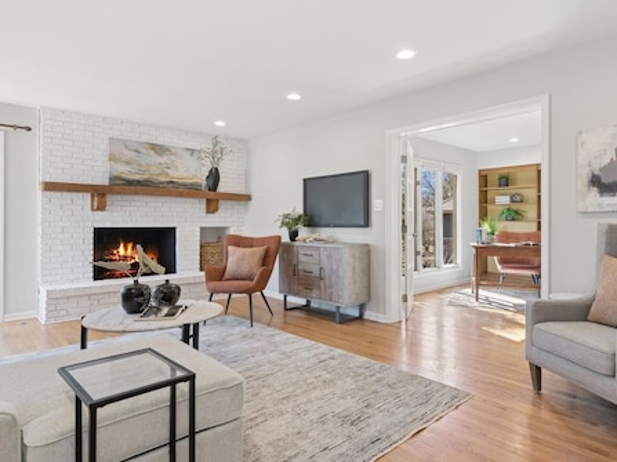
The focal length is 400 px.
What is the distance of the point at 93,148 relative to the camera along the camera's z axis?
197 inches

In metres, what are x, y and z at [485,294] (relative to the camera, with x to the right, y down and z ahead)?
(2.63, 0.94, 5.75)

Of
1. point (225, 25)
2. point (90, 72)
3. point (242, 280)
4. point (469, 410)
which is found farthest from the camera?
point (242, 280)

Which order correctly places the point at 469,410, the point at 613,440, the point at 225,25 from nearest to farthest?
the point at 613,440 → the point at 469,410 → the point at 225,25

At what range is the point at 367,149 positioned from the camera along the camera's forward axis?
4.44 meters

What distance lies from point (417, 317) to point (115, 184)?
4005mm

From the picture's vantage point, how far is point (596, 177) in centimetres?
266

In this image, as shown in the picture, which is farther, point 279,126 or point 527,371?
point 279,126

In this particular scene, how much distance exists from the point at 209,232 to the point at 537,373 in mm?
4858

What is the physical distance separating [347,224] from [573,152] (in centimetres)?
242

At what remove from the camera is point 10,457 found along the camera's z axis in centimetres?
113

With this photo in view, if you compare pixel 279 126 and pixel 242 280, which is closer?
pixel 242 280

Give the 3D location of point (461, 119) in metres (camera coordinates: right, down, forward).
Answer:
(1.40, -1.01, 3.54)

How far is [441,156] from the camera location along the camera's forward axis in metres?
6.44

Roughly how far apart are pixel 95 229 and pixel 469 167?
5.97 metres

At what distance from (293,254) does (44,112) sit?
3.18 metres

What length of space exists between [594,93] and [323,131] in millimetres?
2938

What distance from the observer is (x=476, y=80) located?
134 inches

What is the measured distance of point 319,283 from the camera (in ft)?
14.7

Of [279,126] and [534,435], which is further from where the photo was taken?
[279,126]

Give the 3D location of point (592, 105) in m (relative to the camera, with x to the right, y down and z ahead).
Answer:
(2.03, -0.90, 2.70)

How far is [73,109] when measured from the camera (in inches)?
187

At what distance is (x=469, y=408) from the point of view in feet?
7.38
